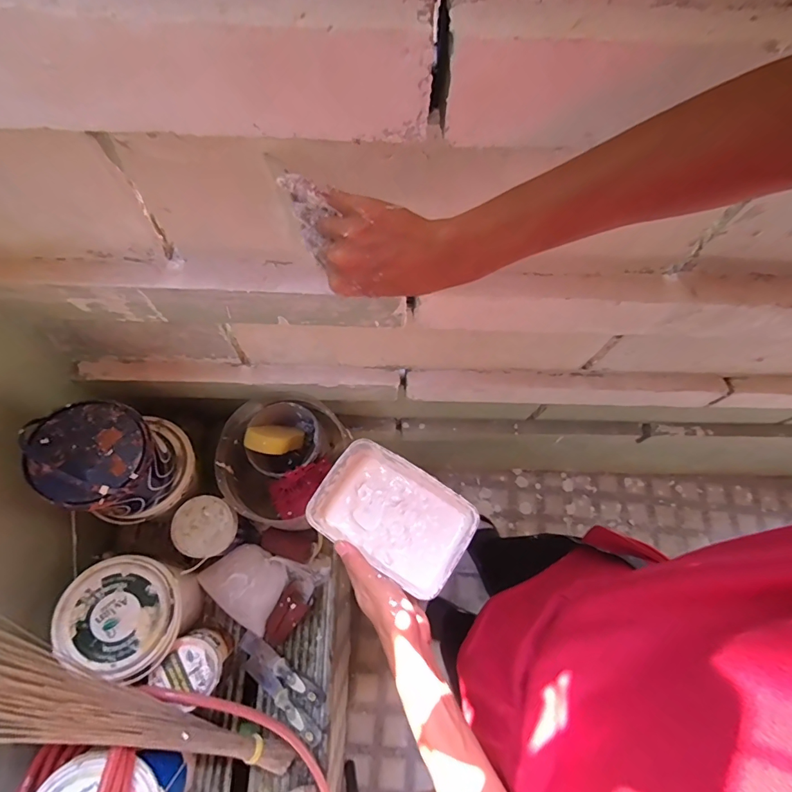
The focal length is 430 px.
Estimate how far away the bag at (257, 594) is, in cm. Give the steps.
Endpoints: (242, 626), (326, 558)
Physical size ≈ 21.9 cm
Size in the image = √((326 - 242)² + (626 - 558)²) = 108 px
Depth = focal length · physical size / size in the image = 430 · 21.9 / 108 = 87.2 cm
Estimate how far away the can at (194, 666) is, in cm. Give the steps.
Endpoints: (149, 672), (222, 672)
Physical size ≈ 12.8 cm
Size in the image = 222 - 149 = 73 px
Depth = focal length · physical size / size in the image = 430 · 12.8 / 73 = 75.4 cm
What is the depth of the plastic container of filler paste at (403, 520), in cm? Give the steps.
Endpoints: (327, 473), (458, 563)
Physical size ≈ 18.3 cm
Size in the image = √((458 - 327)² + (563 - 473)²) = 159 px
Depth = focal length · physical size / size in the image = 430 · 18.3 / 159 = 49.5 cm
